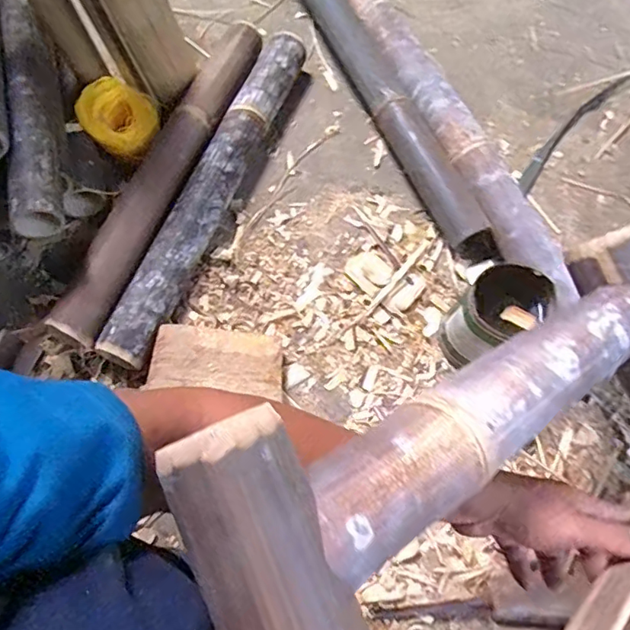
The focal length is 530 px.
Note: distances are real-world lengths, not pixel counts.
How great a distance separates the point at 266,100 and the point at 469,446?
2.152 feet

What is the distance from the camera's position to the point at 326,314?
0.74m

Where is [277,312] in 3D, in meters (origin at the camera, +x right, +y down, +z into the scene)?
(-0.054, -0.004, 0.734)

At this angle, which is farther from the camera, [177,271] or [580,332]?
[177,271]

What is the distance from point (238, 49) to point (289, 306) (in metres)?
0.44

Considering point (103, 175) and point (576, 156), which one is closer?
point (103, 175)

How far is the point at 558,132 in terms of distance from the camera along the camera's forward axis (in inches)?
34.07

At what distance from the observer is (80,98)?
2.530 ft

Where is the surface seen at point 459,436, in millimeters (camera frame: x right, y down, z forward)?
(81, 69, 315)

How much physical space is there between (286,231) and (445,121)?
0.28 m

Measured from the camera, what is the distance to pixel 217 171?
0.74 m

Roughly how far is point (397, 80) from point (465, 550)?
66.7 cm

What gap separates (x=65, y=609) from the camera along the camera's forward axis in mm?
239

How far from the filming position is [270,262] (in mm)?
766

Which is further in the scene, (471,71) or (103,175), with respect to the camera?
(471,71)

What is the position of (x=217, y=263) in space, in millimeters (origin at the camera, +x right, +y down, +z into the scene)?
(-142, -74, 752)

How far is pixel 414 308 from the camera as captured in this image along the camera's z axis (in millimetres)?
743

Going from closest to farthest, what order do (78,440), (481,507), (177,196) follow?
(78,440), (481,507), (177,196)

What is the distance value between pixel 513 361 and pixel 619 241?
0.24 meters

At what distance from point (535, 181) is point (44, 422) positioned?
2.601 feet

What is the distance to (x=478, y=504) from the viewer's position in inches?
16.88

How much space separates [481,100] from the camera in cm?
88.9

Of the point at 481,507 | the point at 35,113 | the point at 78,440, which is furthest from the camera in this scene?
the point at 35,113
